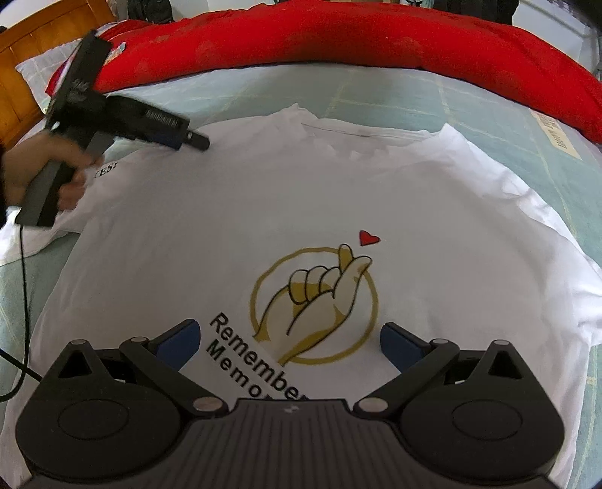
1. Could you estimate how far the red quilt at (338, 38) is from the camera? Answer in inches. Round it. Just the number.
14
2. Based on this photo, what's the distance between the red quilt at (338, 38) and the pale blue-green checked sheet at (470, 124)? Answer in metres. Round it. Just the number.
0.27
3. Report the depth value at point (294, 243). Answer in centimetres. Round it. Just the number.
20
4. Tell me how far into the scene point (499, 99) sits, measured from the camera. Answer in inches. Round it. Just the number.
13
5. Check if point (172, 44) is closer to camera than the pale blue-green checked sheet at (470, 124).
no
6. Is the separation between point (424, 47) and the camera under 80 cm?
yes
